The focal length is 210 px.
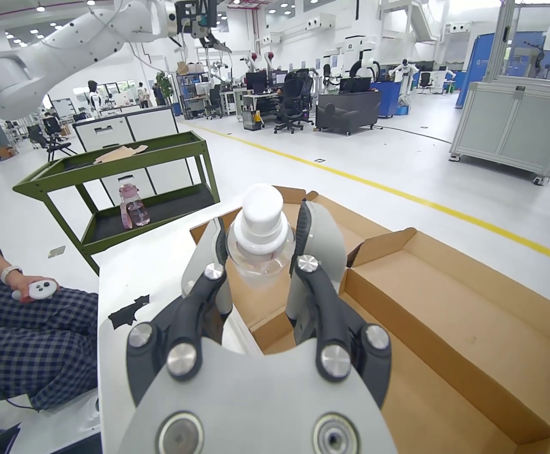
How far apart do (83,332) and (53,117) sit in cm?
562.2

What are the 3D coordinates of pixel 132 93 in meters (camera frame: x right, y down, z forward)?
(-3.468, -3.249, 5.143)

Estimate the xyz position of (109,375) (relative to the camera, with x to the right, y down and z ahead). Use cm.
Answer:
(-22.1, 22.0, 27.1)

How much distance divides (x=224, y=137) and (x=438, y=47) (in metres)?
7.339

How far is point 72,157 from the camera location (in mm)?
937

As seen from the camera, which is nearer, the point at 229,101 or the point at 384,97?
the point at 384,97

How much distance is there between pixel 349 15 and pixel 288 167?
6.206 meters

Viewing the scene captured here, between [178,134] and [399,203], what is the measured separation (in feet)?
5.692

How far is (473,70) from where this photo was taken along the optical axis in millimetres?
3729

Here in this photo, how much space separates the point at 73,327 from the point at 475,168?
3.448 m

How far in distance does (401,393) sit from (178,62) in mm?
7361

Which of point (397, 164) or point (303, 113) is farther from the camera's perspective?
point (303, 113)

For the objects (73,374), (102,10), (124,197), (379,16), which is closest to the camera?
(102,10)

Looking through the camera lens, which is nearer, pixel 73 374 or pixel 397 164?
pixel 73 374

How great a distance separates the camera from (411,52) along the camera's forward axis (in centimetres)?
565.7

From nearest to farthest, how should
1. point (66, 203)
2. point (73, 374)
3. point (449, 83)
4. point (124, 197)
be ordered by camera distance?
point (73, 374) < point (124, 197) < point (66, 203) < point (449, 83)

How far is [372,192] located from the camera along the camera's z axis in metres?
1.873

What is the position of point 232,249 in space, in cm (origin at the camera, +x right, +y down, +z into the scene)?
(-1.9, 1.7, 11.4)

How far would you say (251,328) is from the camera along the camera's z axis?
0.313 m

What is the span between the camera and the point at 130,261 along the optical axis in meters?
0.572

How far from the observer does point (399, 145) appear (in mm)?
2899

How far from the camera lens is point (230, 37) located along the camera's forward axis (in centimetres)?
606.0

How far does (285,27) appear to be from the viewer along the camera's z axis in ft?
19.835
